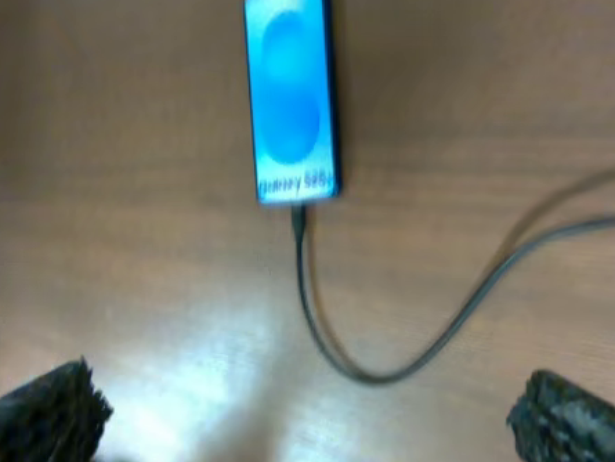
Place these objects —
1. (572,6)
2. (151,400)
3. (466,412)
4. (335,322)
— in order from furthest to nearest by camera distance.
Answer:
(151,400) > (335,322) > (466,412) > (572,6)

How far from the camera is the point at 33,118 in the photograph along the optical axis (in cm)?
61.8

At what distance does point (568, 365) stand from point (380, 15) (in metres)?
0.227

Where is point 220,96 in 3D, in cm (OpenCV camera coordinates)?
(-7.3, -11.3, 37.4)

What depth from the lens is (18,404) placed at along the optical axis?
7.4 centimetres

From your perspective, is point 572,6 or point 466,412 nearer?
point 572,6

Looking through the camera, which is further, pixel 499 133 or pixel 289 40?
pixel 289 40

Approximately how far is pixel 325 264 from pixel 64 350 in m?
0.447

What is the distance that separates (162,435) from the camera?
455 mm

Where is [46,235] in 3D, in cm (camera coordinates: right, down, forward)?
(-35.2, 0.7, 60.6)

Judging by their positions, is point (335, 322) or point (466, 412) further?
point (335, 322)

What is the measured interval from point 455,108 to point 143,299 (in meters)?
0.358

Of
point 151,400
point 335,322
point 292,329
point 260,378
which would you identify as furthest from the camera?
point 151,400

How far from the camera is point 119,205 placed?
1.588 feet

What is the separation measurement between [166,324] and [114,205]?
0.491 feet

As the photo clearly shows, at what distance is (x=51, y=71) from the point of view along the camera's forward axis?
0.575 metres

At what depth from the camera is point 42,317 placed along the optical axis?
0.627 m

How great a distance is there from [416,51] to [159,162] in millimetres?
271

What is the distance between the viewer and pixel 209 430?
407 millimetres

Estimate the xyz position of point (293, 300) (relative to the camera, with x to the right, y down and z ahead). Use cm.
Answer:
(-1.0, 5.2, 33.5)

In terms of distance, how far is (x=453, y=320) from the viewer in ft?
0.852

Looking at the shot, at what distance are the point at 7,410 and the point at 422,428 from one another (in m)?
0.254

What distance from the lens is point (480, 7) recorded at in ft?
0.786
